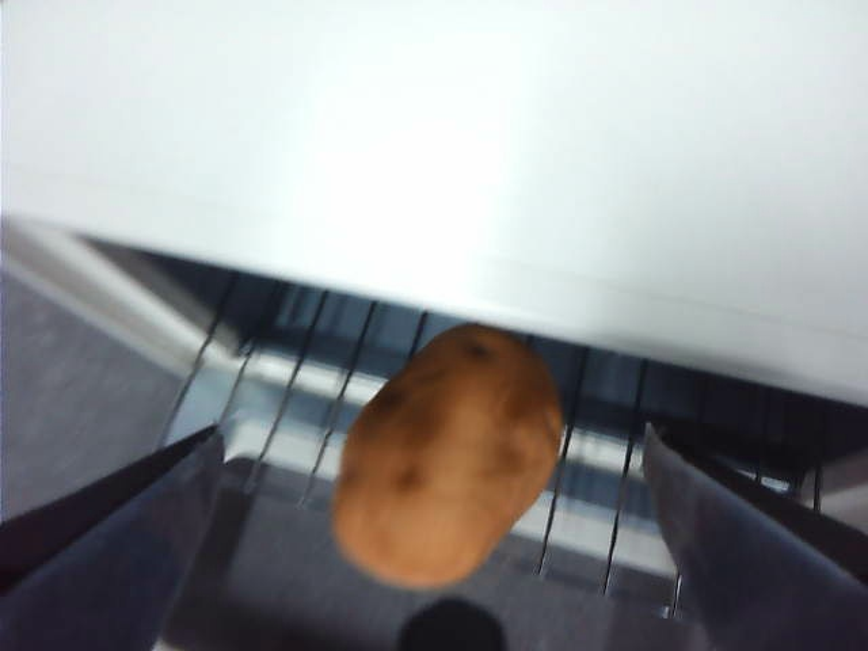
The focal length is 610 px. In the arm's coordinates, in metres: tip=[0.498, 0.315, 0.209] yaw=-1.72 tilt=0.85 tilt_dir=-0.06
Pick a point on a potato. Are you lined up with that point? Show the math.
Potato: at (450, 452)
Going straight down, the gripper lands at: (458, 486)
Gap right in the picture ≈ -0.002 m
Gap up in the picture ≈ 0.009 m
Picture right, in the arm's axes = (cos(yaw), sin(yaw)) = (cos(-1.72), sin(-1.72)) = (-0.149, -0.989)
Picture up, in the arm's axes = (-sin(yaw), cos(yaw)) = (0.989, -0.149)
Move = gap right × picture right + gap up × picture up = -0.002 × (-0.149, -0.989) + 0.009 × (0.989, -0.149) = (0.009, 0.001) m
Goal = tip + move = (0.498, 0.315) + (0.009, 0.001) = (0.507, 0.316) m
Length of the move = √(0.009² + 0.001²) = 0.009 m
Lined up (within 0.02 m)? 0.009 < 0.02, so yes
